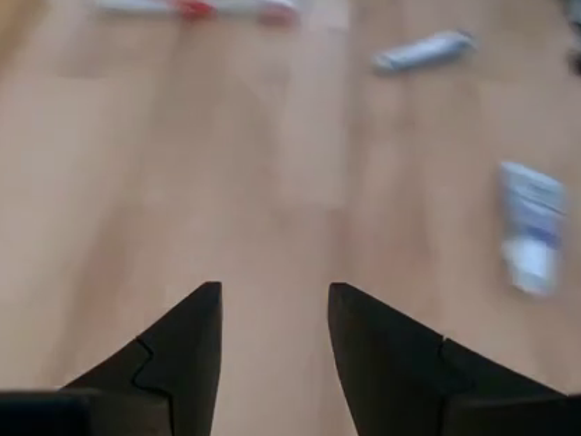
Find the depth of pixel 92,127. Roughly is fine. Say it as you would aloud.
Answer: Eleven inches.
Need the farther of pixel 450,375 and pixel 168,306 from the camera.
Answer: Pixel 168,306.
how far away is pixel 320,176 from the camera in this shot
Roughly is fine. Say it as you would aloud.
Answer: Eleven inches.
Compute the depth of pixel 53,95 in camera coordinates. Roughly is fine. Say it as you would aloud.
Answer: Twelve inches.
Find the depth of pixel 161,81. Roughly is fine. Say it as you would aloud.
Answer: Thirteen inches.
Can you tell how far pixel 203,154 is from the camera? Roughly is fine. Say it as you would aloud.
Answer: Eleven inches.
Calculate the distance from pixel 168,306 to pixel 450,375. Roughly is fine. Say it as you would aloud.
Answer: Seven inches.
